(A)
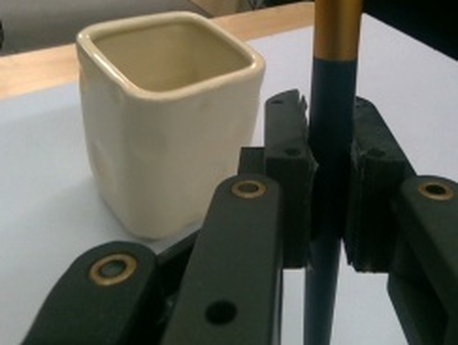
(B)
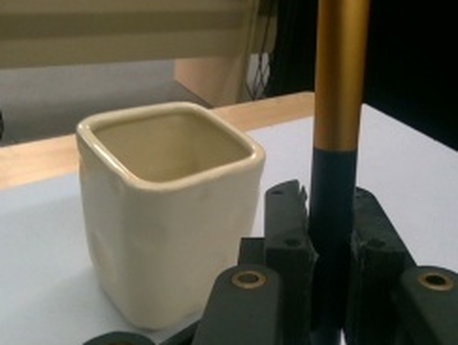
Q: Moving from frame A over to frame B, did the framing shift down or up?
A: up
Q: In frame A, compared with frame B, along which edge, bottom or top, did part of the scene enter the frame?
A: bottom
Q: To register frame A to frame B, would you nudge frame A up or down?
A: down
